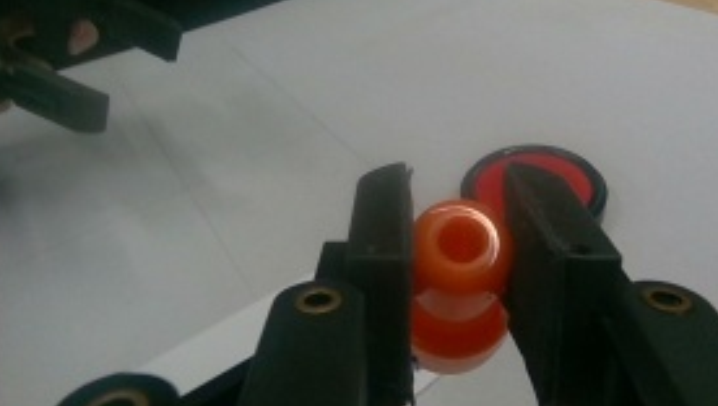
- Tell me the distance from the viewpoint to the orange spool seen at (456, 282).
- 0.085 m.
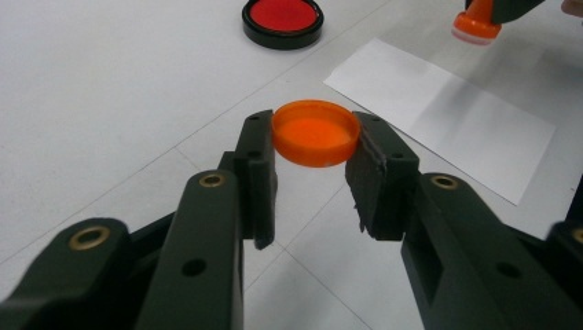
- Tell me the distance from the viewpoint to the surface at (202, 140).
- 0.187 m.
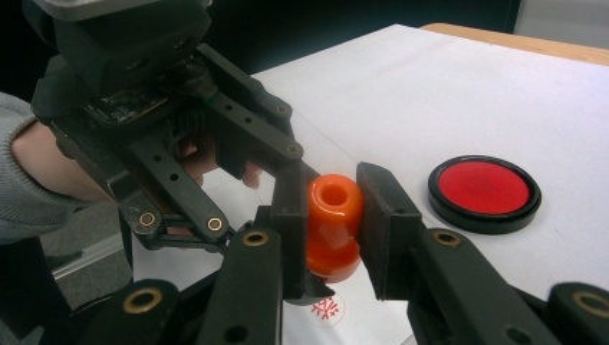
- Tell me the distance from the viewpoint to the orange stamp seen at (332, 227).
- 0.082 m.
